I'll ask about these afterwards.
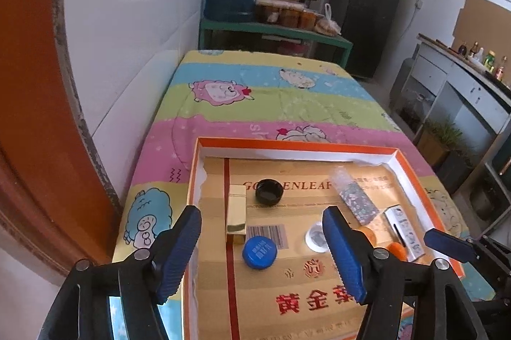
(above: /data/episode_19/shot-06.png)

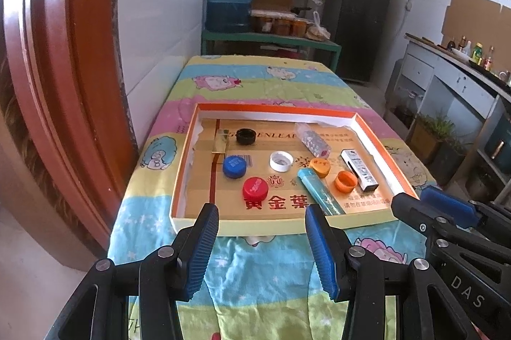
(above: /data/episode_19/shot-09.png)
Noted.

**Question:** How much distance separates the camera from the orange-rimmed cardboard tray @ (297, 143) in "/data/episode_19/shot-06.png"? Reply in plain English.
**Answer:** Looks like 28 centimeters.

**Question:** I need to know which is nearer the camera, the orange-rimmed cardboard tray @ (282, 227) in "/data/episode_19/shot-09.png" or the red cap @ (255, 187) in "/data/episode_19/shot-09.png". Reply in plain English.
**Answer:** The orange-rimmed cardboard tray is the nearer one.

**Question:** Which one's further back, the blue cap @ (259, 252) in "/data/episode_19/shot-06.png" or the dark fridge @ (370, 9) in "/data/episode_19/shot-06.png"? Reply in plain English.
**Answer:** the dark fridge

